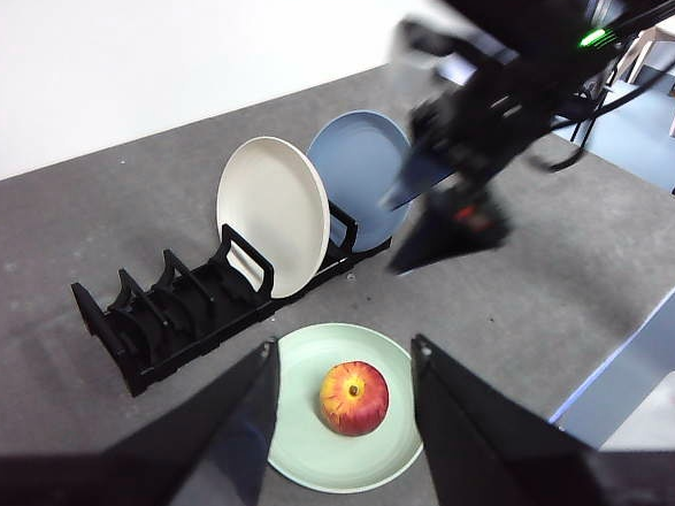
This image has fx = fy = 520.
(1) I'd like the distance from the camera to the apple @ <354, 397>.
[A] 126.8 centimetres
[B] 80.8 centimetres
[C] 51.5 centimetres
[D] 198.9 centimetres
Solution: C
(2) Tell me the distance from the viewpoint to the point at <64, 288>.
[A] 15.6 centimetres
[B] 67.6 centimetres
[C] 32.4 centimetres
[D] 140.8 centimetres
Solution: B
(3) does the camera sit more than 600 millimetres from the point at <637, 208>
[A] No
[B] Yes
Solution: B
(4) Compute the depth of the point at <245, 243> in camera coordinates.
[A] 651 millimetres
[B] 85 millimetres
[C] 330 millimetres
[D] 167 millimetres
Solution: A
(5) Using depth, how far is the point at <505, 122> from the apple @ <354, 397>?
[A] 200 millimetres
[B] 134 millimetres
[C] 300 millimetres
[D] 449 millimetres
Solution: C
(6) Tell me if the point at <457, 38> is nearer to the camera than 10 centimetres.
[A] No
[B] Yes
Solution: A
